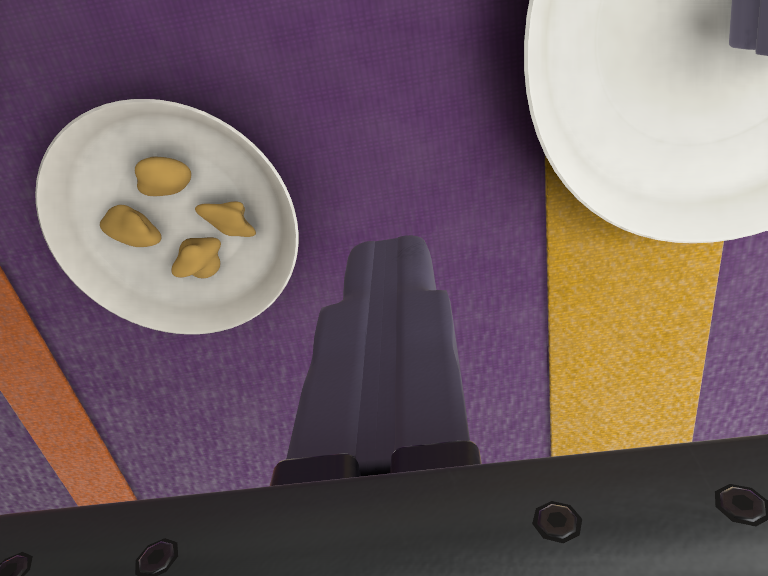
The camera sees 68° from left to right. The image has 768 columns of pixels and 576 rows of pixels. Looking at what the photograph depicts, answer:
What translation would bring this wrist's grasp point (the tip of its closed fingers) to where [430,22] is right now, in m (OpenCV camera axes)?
(0.025, -0.161, 0.194)

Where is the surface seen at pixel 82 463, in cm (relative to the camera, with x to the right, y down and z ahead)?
(-28.2, 16.4, 53.3)

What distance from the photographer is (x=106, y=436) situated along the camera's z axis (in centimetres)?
52.2

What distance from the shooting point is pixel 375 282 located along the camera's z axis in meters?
0.128

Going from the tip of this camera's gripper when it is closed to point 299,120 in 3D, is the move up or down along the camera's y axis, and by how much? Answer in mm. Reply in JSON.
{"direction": "up", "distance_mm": 110}

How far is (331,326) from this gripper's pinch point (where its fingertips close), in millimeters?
43

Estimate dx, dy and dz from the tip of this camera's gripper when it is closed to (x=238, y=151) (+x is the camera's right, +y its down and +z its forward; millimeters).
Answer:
(-99, -88, 220)

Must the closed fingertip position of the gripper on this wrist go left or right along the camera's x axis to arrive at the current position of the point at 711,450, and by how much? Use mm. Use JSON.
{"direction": "right", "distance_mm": 32}

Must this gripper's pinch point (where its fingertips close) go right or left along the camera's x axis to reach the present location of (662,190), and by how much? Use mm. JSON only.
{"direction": "right", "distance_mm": 182}

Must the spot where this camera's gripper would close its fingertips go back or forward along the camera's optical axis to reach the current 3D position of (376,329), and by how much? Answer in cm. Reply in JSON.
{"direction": "back", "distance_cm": 4.2}

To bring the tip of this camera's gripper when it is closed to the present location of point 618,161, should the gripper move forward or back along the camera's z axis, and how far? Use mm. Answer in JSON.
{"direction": "forward", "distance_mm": 216}

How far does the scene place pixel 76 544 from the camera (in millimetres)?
66

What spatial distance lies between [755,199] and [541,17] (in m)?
0.194

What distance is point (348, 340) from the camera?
10.9 cm

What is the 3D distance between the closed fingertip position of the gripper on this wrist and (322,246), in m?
0.277

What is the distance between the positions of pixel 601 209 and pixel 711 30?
12.2 centimetres

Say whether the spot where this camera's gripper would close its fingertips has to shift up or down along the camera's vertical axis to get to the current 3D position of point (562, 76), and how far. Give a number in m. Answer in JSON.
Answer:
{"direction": "up", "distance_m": 0.125}

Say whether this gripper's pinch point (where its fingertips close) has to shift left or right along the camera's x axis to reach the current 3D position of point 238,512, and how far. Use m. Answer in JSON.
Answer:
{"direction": "left", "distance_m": 0.020}

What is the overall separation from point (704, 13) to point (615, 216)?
0.126 metres

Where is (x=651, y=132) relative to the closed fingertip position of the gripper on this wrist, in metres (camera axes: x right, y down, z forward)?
(0.170, -0.100, 0.215)
